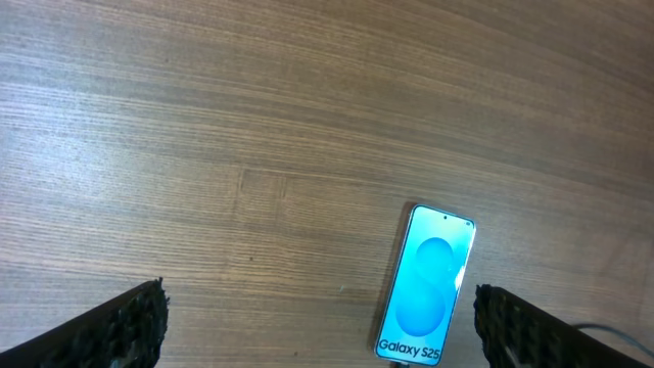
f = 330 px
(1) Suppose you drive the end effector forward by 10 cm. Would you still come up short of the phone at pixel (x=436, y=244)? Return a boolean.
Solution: true
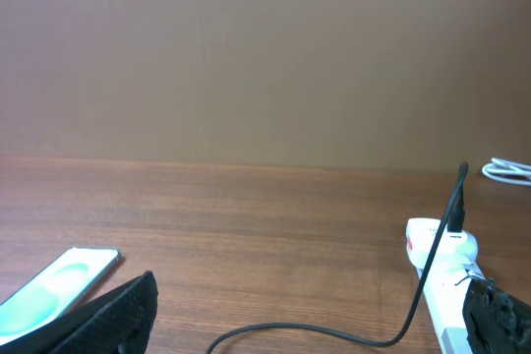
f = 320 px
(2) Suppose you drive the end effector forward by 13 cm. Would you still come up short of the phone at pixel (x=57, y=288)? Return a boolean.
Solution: true
